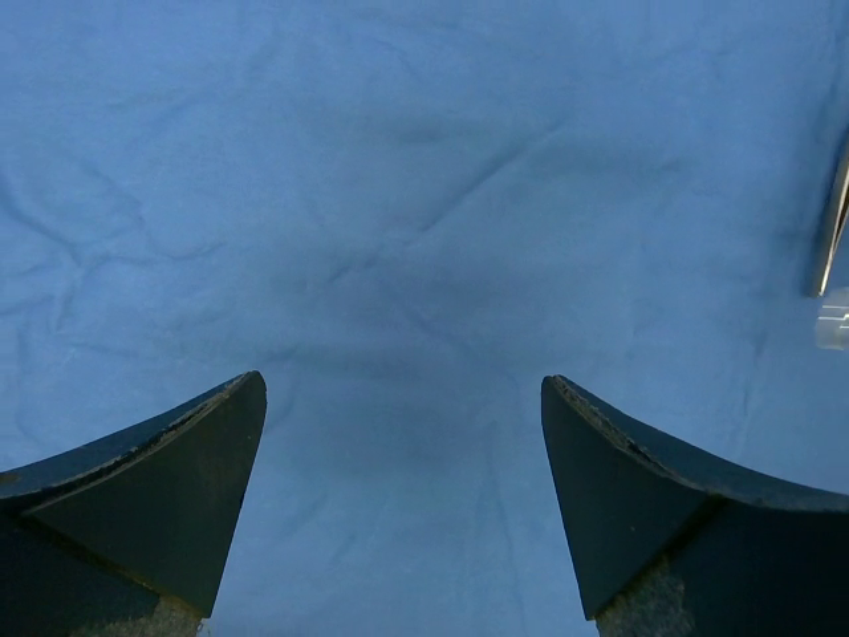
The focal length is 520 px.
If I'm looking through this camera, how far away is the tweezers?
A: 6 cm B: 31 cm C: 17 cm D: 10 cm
B
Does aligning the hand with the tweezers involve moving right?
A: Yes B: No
A
